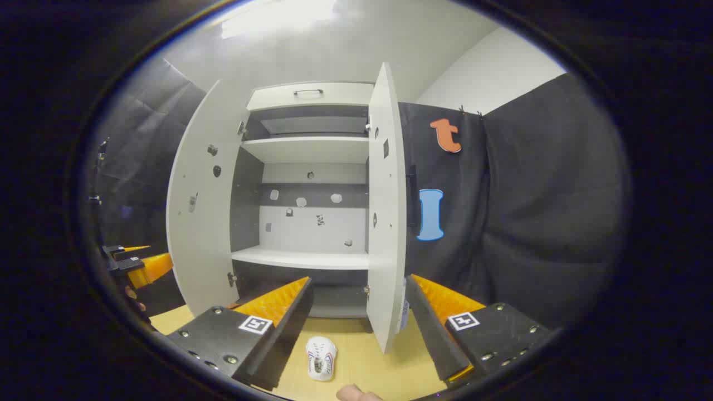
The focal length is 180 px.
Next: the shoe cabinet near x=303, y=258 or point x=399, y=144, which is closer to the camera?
point x=399, y=144

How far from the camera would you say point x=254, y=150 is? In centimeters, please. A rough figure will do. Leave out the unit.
59

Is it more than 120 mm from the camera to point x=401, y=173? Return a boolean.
True

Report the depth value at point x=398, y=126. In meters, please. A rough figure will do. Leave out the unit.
0.28

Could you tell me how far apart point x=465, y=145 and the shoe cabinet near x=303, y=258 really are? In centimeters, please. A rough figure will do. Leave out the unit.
114

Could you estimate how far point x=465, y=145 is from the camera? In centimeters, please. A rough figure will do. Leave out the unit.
93

